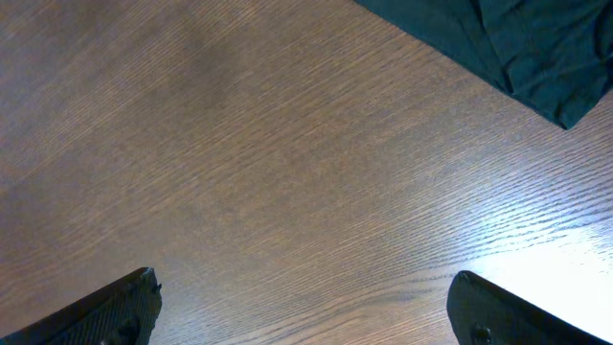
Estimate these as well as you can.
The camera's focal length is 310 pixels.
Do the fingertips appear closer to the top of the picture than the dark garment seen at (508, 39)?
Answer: No
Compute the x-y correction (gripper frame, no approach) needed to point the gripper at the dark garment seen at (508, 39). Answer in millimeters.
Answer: Right: 149 mm and up: 65 mm
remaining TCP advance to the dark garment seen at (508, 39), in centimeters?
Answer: Around 17.5 cm
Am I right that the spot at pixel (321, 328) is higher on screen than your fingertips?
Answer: No
